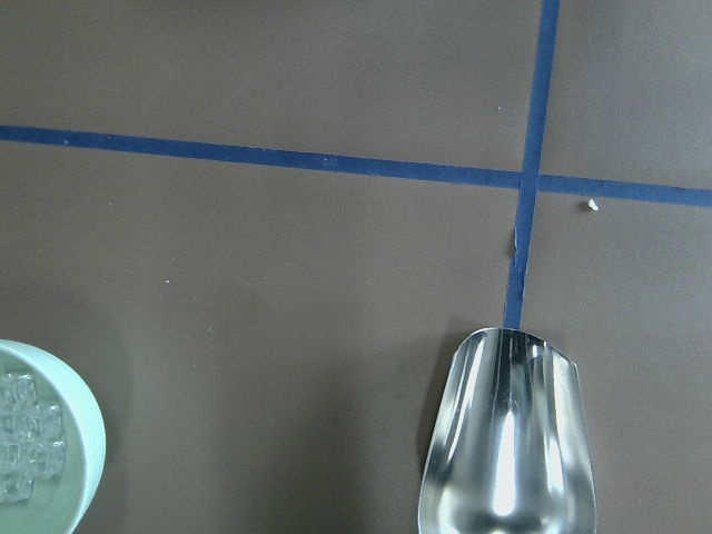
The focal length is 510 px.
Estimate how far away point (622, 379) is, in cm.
31.1
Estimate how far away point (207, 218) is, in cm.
32.2
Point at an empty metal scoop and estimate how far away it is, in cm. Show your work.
Pixel: (507, 446)
Opposite edges: (433, 431), (586, 431)
Size in pixels = 586 − 433 = 153 px
Actual size ≈ 9.0 cm
Distance from the camera = focal length × actual size / size in pixels = 510 × 9.0 / 153 = 30.0 cm
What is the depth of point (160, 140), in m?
0.321
